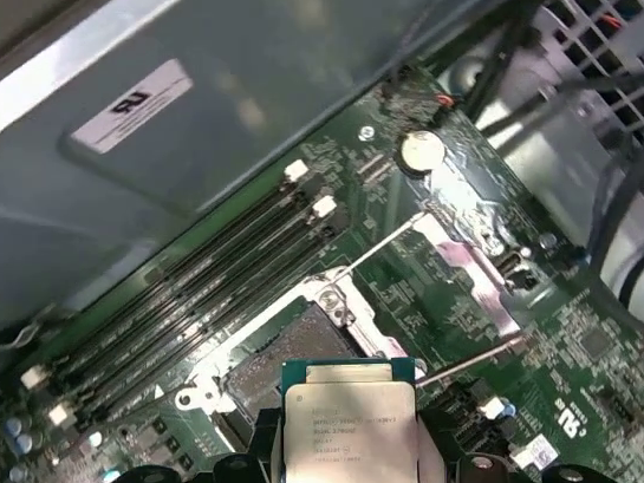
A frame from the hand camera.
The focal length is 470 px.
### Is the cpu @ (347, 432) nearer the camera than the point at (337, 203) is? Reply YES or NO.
YES.

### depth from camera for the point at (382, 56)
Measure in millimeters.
210mm.

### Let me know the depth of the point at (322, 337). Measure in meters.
0.215m.

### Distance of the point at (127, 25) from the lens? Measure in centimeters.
7.8cm.

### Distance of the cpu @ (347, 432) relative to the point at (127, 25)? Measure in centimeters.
12.9cm.

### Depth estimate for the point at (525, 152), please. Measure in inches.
9.5in.

